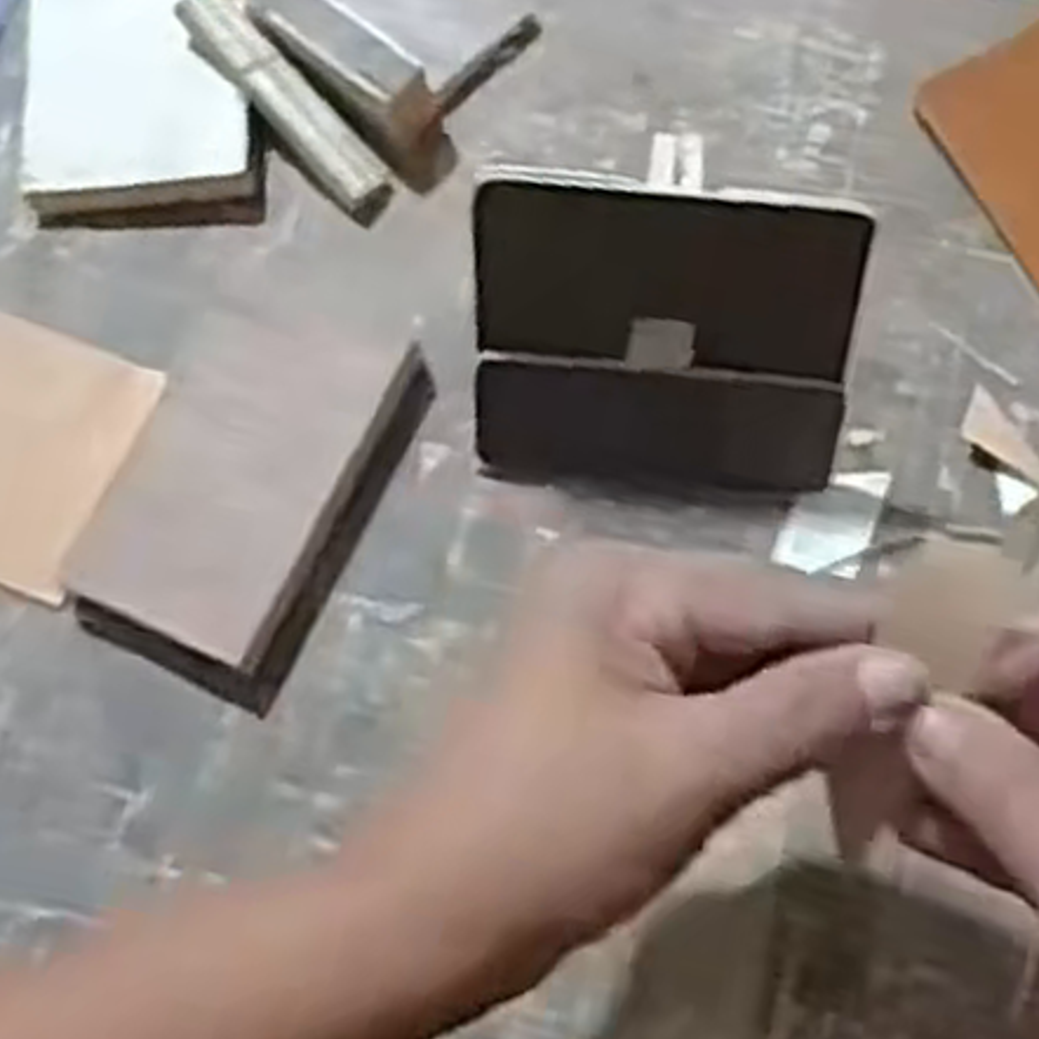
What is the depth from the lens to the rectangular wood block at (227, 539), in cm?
49.3
